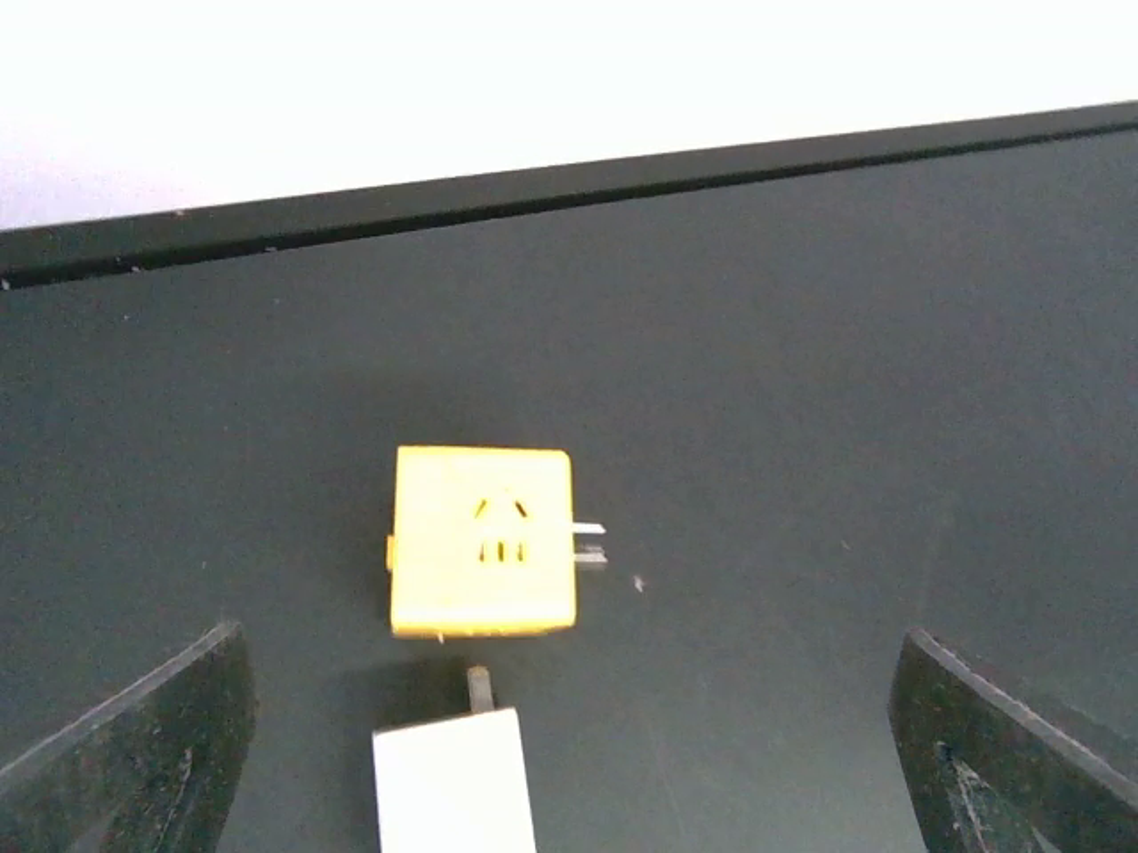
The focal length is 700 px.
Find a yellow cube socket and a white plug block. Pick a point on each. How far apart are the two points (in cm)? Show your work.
Yellow cube socket: pixel (482, 541), depth ~ 22.5 cm
White plug block: pixel (456, 781), depth ~ 22.9 cm
Gap across the image ~ 8.0 cm
Depth gap = 22.9 - 22.5 = 0.4 cm
Distance = sqrt(gap across the image**2 + depth gap**2) = sqrt(8.0**2 + 0.4**2) = 8.0 cm
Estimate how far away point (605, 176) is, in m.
0.364
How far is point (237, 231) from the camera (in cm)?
30.7
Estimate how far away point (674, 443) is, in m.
0.320
